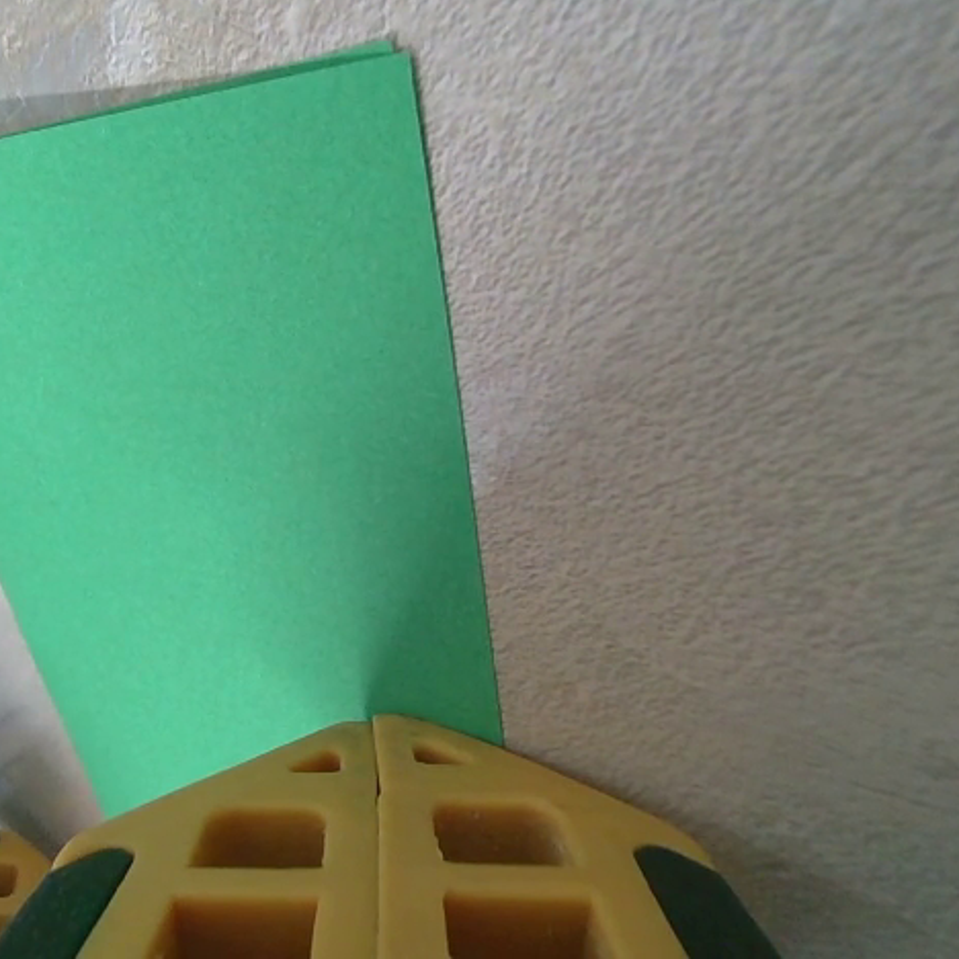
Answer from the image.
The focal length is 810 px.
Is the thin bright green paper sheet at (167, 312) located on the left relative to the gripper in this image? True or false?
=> True
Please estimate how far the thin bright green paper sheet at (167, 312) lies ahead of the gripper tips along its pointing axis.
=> 0.9 centimetres
